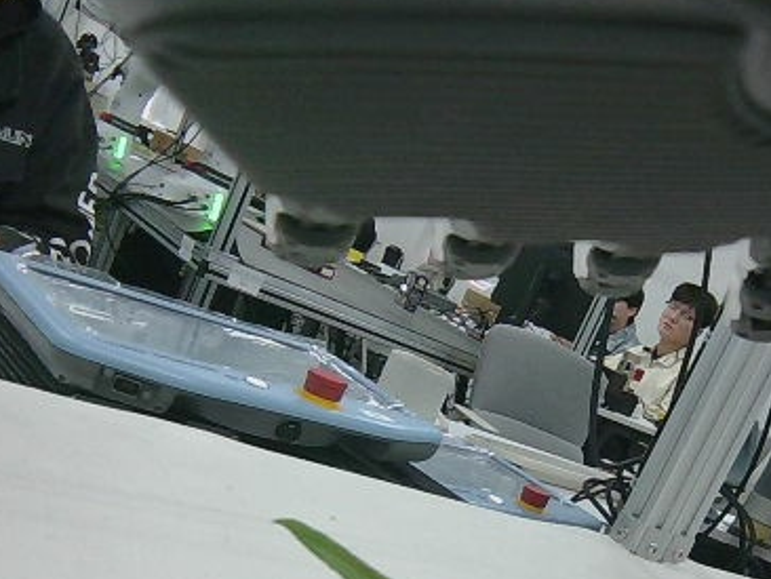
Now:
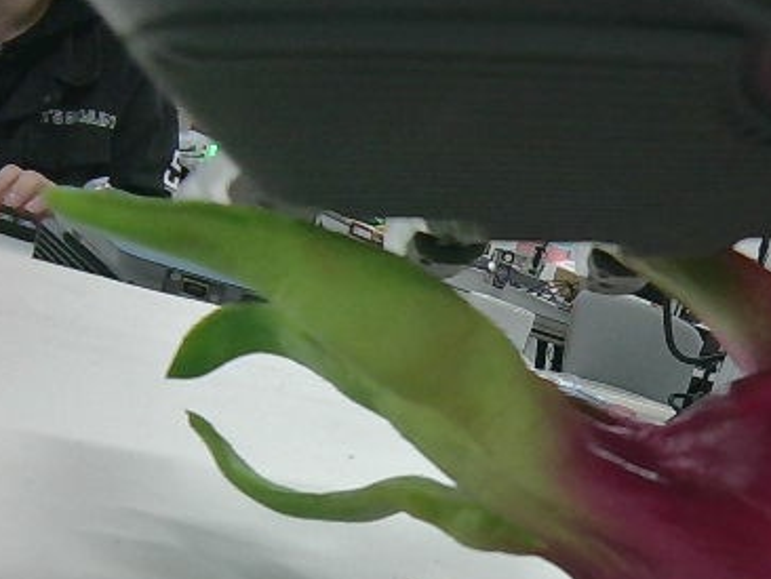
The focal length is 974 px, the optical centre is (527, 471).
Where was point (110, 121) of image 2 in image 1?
[26, 139]
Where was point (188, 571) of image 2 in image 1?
out of view
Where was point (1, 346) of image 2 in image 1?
out of view
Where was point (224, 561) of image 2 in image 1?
out of view
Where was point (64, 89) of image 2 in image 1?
out of view
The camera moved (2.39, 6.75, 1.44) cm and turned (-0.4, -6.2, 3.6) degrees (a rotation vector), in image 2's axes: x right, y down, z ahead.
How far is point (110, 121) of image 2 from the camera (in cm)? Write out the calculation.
Match in image 1: (26, 139)
Lens distortion: small
Corrected for the turn = (26, 139) rotated by (0.4, 6.2, -3.6) degrees = (133, 175)
Parallax in y = 175 - 121 = 54 px
Pixels from centre = 175 - 471 = -296 px
Depth = (focal length · move down - pixels from centre · move ahead) / parallax = (974 · 6.75 - (-296) · 1.44) / 54 = (6574.5 - (-426.24)) / 54 = 7000.74 / 54 = 129.6 cm
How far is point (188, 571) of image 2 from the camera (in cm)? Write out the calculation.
Match in image 1: out of view, so can't triangulate
Estimated depth ≈ 21.5 cm
